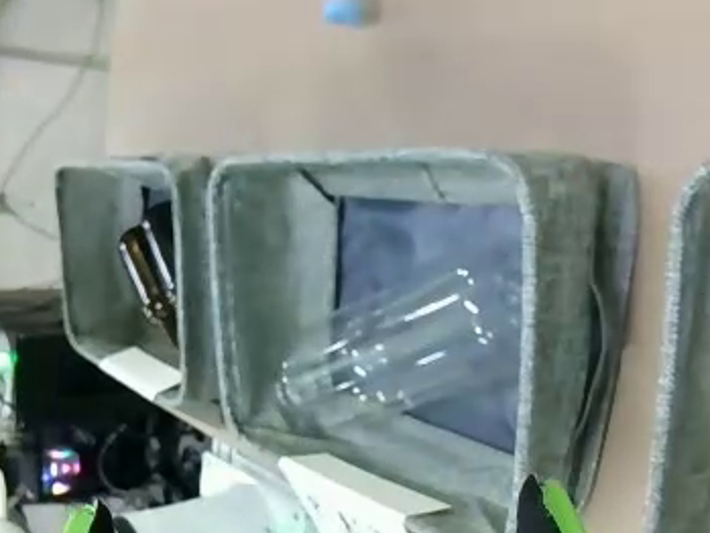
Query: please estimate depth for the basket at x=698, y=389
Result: 32.6cm
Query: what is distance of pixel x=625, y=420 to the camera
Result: 41.6cm
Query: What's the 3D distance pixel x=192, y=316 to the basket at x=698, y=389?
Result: 42.8cm
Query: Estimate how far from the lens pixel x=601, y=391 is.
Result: 41.3cm
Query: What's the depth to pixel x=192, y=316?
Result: 62.6cm
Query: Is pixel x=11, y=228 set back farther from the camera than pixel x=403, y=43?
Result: Yes
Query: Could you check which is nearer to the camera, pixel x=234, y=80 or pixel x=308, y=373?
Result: Pixel x=308, y=373
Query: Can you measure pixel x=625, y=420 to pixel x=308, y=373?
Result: 27.2cm
